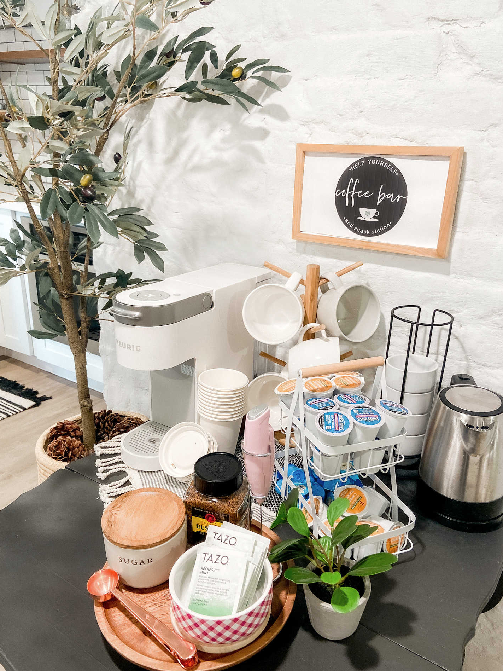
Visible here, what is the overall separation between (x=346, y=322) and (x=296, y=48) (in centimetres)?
70

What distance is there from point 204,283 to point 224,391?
1.01 feet

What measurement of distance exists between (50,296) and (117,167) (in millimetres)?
451

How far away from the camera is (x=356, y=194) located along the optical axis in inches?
50.3

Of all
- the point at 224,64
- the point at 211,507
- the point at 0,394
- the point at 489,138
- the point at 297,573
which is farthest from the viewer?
the point at 0,394

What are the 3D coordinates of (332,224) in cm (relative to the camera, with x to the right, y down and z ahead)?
(21, -29, 134)

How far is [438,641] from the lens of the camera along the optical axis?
2.49 feet

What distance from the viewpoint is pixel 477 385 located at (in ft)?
3.93

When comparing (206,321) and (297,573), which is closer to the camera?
(297,573)

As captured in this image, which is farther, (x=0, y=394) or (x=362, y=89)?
(x=0, y=394)

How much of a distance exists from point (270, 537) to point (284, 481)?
0.12 metres

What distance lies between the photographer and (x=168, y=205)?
1.68m

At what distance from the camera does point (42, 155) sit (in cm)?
295

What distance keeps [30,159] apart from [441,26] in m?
0.93

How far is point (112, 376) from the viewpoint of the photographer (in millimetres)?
2026

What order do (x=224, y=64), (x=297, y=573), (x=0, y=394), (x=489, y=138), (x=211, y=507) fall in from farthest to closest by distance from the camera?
(x=0, y=394) > (x=224, y=64) > (x=489, y=138) > (x=211, y=507) > (x=297, y=573)

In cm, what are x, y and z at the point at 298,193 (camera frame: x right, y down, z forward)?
(12, -38, 137)

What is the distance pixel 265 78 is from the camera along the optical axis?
1332 mm

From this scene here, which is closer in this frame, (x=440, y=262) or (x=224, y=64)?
(x=440, y=262)

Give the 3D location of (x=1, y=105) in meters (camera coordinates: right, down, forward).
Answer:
(-1.58, -1.45, 3.29)

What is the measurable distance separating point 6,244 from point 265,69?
0.88 meters

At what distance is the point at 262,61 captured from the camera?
4.25 feet

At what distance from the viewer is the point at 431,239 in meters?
1.20
